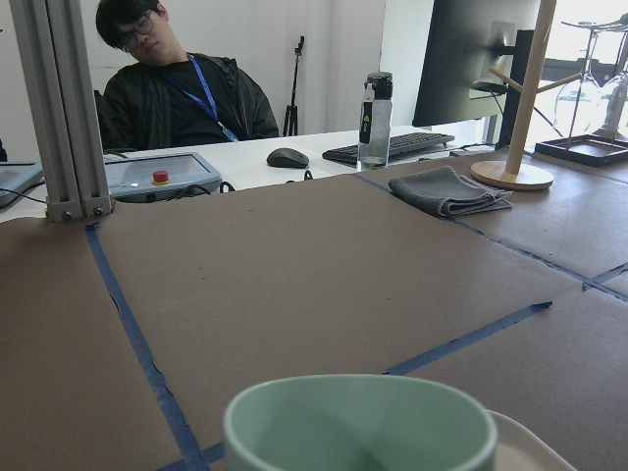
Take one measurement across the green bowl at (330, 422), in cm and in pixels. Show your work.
Physical span ≈ 8.5 cm
Opposite edges: (224, 422), (493, 422)
Span in the image = 493 - 224 = 269 px
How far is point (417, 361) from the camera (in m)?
0.328
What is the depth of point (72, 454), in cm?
24.7
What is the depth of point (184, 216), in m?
0.561
